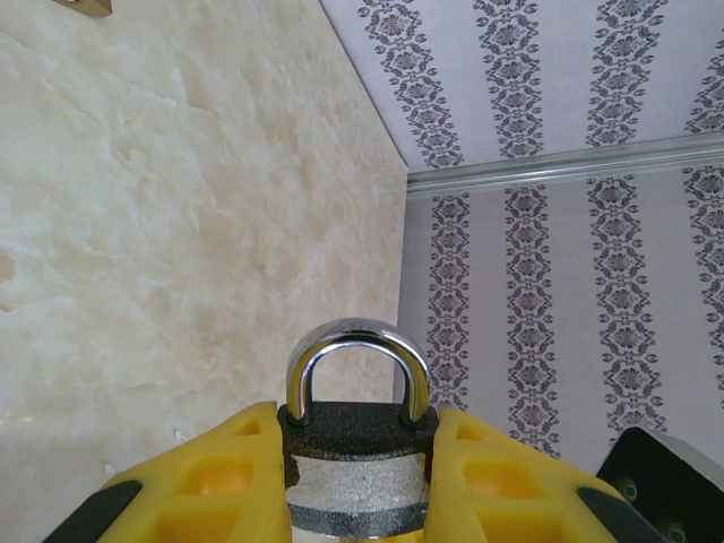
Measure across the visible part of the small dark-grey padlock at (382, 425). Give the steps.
Physical size ≈ 3.0 cm
Edge pixels: (283, 437), (437, 420)
Apparent size = sqrt((437 - 283)^2 + (437 - 420)^2) = 155 px
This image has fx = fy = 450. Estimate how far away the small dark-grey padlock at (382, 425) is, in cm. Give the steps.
Distance = focal length * physical size / apparent size = 450 * 3.0 / 155 = 8.7 cm
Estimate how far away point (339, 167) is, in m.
0.556
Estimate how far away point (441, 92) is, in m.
0.656
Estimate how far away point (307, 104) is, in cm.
48.3
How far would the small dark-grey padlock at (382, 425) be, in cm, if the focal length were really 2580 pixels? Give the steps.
Distance = focal length * physical size / apparent size = 2580 * 3.0 / 155 = 49.9 cm
